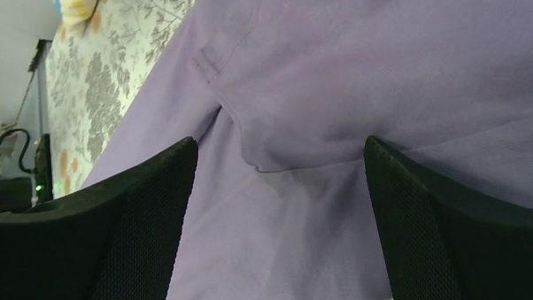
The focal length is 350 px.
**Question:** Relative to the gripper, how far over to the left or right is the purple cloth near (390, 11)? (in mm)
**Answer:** Right by 46 millimeters

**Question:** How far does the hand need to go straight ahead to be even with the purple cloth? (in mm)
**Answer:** 39 millimeters

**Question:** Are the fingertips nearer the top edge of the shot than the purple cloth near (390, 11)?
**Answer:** No

